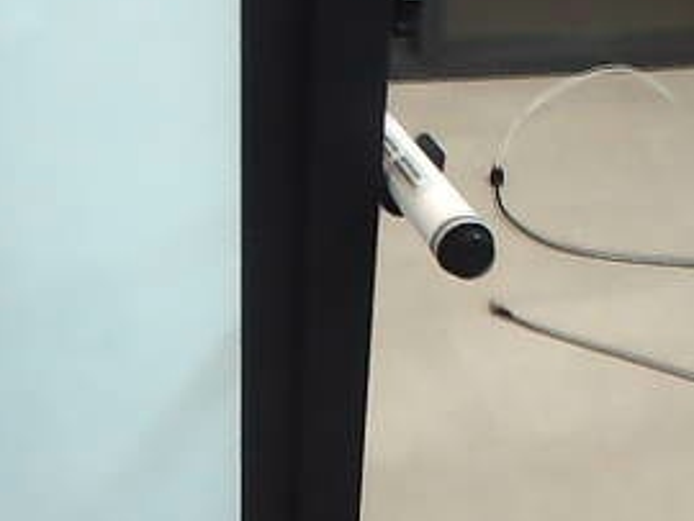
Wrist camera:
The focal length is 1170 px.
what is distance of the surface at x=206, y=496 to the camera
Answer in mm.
The estimated depth of the surface at x=206, y=496 from the camera is 377 mm.

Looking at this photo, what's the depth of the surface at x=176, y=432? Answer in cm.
In this image, the depth of the surface at x=176, y=432 is roughly 36.1 cm.

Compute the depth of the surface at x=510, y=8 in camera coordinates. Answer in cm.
The camera sees the surface at x=510, y=8 at a depth of 245.3 cm.

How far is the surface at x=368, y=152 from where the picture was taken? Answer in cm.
From the viewpoint of this photo, the surface at x=368, y=152 is 31.3 cm away.

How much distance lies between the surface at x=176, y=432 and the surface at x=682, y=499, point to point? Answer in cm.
Taking depth into account, the surface at x=176, y=432 and the surface at x=682, y=499 are 117.2 cm apart.

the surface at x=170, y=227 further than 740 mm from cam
No.

